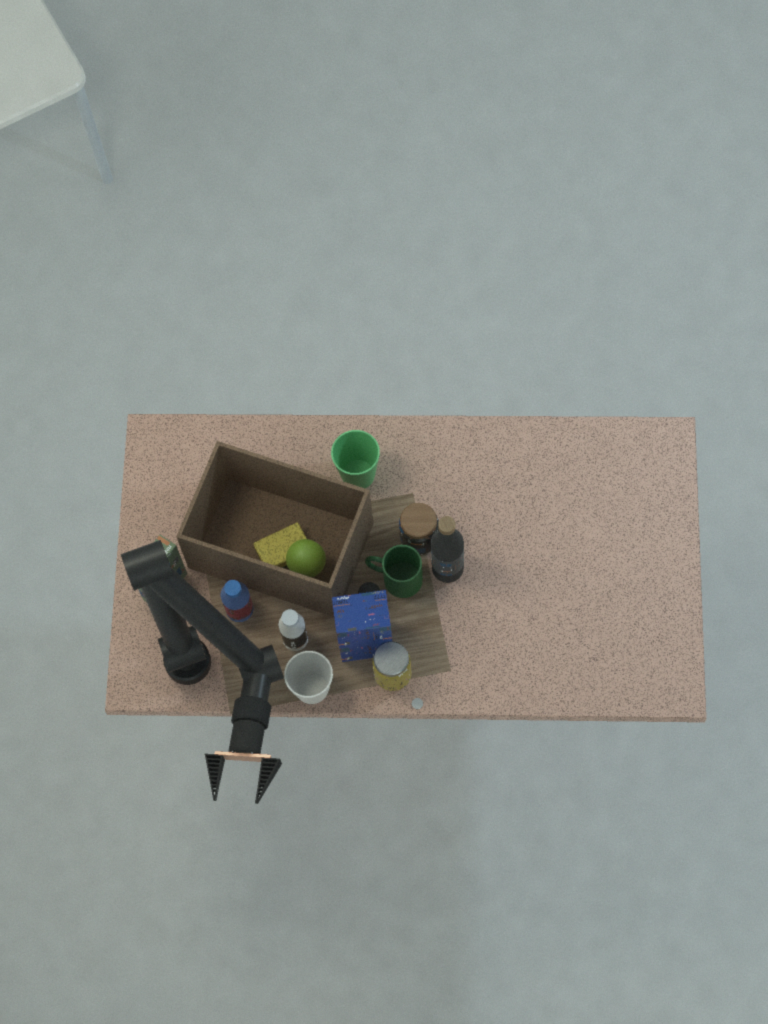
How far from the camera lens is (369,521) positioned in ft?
12.035

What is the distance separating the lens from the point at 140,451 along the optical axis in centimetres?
379.5

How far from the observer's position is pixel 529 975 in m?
4.317

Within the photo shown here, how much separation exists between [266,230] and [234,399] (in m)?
0.479

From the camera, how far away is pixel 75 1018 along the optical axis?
4.320 m

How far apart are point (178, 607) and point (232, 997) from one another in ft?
4.400

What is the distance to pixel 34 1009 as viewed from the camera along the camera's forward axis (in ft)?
14.209

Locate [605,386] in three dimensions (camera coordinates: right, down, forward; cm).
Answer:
(54.6, -30.9, 482.7)

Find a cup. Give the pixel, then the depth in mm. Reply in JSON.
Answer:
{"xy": [309, 676], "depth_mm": 3612}

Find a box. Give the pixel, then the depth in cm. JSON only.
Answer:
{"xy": [361, 624], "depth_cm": 346.5}

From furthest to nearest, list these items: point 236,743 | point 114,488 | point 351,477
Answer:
point 114,488
point 351,477
point 236,743

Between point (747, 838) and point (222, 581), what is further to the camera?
point (747, 838)

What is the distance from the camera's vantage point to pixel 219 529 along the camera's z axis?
3726 millimetres

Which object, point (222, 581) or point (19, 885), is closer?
point (222, 581)

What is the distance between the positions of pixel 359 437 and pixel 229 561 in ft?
1.154

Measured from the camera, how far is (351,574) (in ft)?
12.008

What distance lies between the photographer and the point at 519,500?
372.8 cm

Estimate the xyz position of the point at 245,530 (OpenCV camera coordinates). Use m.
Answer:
(-0.263, 0.035, 3.723)

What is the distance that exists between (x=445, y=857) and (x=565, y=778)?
32.9 cm
